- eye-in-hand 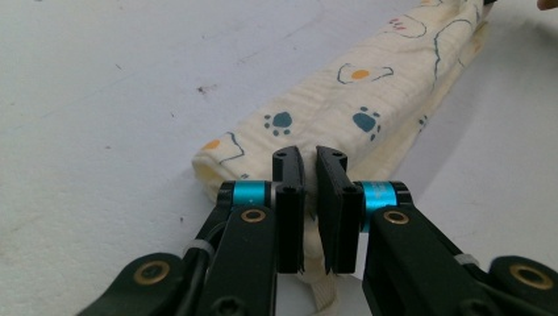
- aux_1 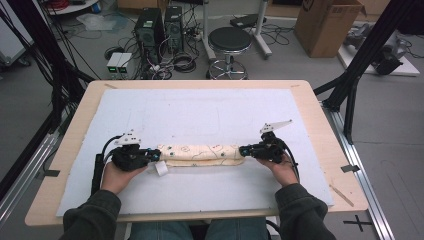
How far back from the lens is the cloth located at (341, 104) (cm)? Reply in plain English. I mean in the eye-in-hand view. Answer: The cloth located at (341, 104) appears at a camera distance of 15.0 cm.
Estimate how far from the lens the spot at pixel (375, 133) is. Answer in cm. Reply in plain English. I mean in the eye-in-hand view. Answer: The spot at pixel (375, 133) has a depth from the camera of 14.1 cm.
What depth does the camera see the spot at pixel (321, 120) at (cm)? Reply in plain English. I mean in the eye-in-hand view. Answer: The spot at pixel (321, 120) sits 13.6 cm from the camera.
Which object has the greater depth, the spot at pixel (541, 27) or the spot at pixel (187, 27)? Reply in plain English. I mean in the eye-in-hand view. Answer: Ranking the spot at pixel (541, 27) and the spot at pixel (187, 27) by depth, the farther comes out as the spot at pixel (541, 27).
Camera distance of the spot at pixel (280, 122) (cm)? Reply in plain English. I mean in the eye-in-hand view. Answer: Looking through the camera, the spot at pixel (280, 122) is about 14.9 cm away.
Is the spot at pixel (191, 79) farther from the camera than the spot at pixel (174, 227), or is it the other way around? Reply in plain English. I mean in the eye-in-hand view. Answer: Between the spot at pixel (191, 79) and the spot at pixel (174, 227), the one lying at greater depth is the spot at pixel (191, 79).
